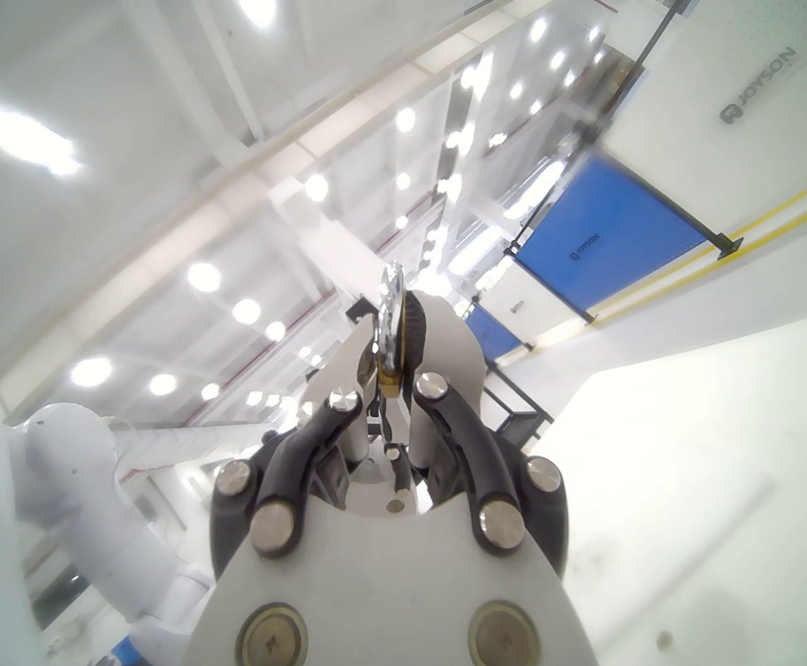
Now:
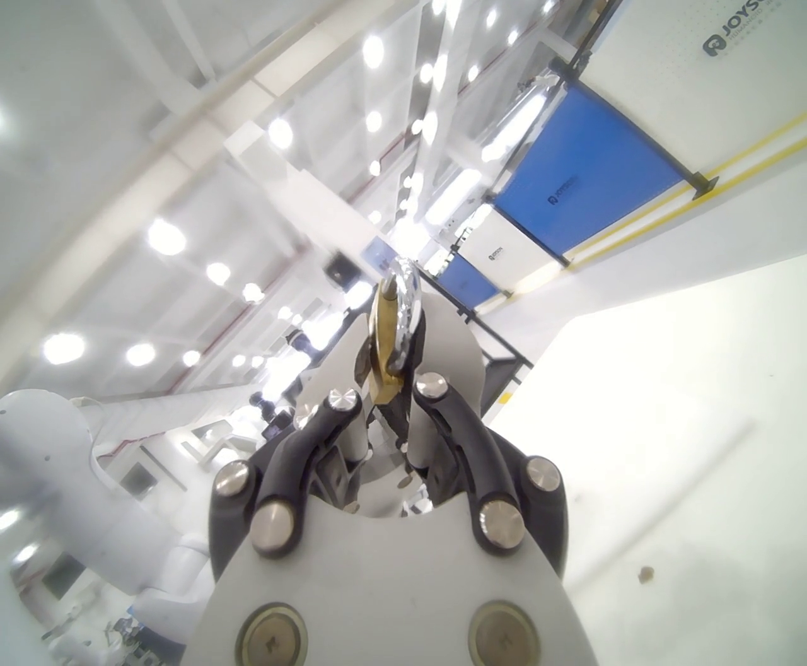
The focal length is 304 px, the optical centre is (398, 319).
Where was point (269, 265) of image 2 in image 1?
[295, 306]
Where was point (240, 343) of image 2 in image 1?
[259, 380]
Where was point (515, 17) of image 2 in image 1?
[538, 90]
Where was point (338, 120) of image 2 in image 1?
[370, 178]
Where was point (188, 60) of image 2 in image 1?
[242, 122]
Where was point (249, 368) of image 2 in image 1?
[264, 406]
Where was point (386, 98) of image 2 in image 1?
[415, 161]
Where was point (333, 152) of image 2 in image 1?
[364, 206]
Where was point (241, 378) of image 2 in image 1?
[255, 416]
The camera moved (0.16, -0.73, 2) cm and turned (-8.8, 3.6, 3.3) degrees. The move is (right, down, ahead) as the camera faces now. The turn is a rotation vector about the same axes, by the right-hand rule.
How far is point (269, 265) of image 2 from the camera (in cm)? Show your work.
Match in image 1: (295, 306)
Lens distortion: small
Without the rotation = (295, 306) rotated by (8.8, -3.6, -3.3) degrees = (269, 264)
Disparity in y = 264 - 265 = -1 px, too small to triangulate
Estimated depth ≈ 562.1 cm
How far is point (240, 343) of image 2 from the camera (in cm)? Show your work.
Match in image 1: (259, 380)
Lens distortion: small
Without the rotation = (259, 380) rotated by (8.8, -3.6, -3.3) degrees = (241, 342)
Disparity in x = 241 - 240 = 1 px, too small to triangulate
Estimated depth ≈ 611.9 cm
